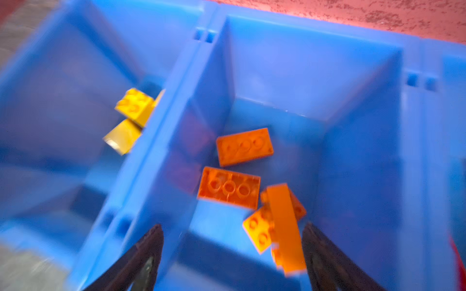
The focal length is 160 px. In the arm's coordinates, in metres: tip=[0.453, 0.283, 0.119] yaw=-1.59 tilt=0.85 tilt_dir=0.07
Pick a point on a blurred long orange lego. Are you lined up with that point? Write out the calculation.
Blurred long orange lego: at (284, 227)
Spot straight below the gripper: (237, 223)
Gap right in the picture: about 0.042 m
Gap up in the picture: about 0.000 m
Picture right, in the arm's axes = (cos(yaw), sin(yaw)) = (cos(-1.59), sin(-1.59)) = (-0.019, -1.000)
Picture up, in the arm's axes = (-sin(yaw), cos(yaw)) = (1.000, -0.019)
Move = gap right * picture right + gap up * picture up = 0.042 * (-0.019, -1.000) + 0.000 * (1.000, -0.019) = (-0.001, -0.042) m
Goal = tip + move = (0.453, 0.283) + (-0.001, -0.042) = (0.452, 0.241) m
Length of the move = sqrt((-0.001)^2 + (-0.042)^2) = 0.042 m
Lined up (within 0.02 m)? 0.042 >= 0.02, so no
